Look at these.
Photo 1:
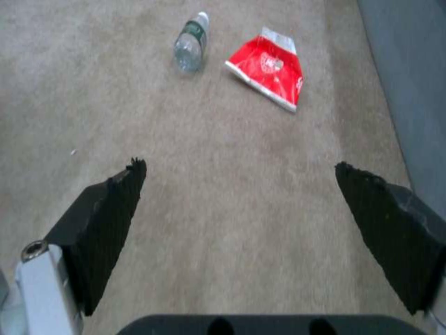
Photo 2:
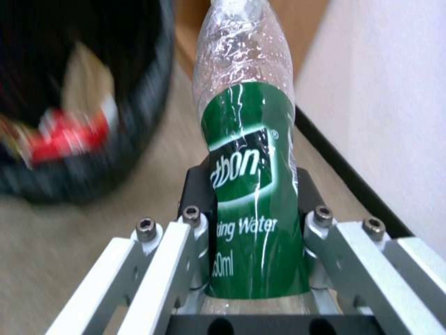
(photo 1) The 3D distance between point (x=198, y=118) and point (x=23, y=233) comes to 11.1 inches.
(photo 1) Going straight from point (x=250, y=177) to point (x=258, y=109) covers 5.4 inches.
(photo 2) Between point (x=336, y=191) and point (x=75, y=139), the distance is 27.8 inches.
